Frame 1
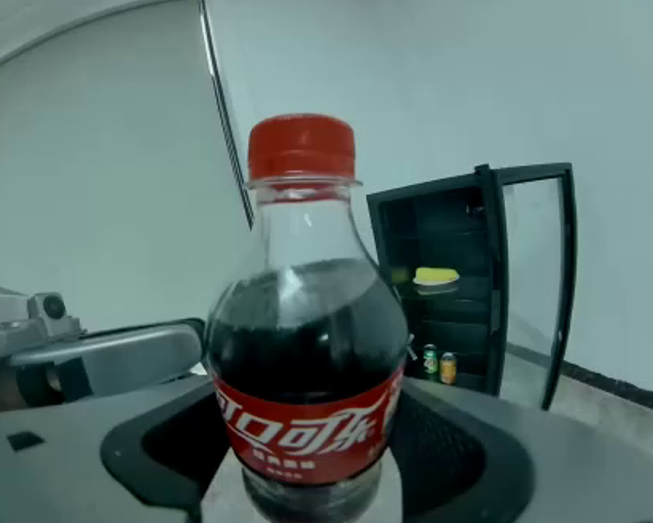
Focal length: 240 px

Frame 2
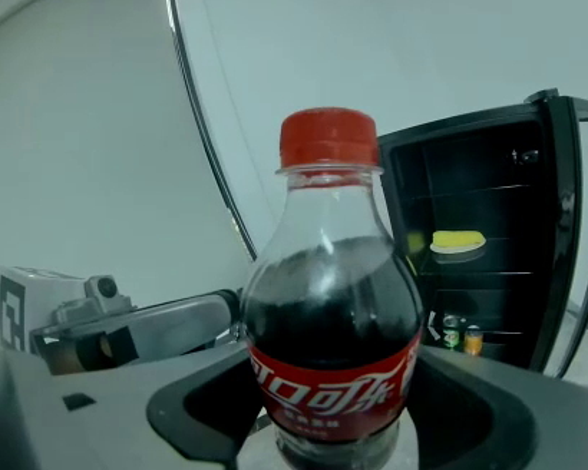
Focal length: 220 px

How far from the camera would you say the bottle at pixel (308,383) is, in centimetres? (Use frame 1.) 4.7
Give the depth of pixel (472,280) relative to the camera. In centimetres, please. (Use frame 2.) 62.1
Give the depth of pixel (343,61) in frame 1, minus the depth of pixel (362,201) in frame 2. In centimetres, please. 103.9
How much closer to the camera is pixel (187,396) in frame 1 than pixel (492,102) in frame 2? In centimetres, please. 51.3
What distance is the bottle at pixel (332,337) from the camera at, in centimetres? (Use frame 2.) 4.6
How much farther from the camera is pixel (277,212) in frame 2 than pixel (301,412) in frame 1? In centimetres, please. 76.1
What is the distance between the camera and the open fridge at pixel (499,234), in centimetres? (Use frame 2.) 50.3
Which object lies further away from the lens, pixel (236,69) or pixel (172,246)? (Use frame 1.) pixel (172,246)
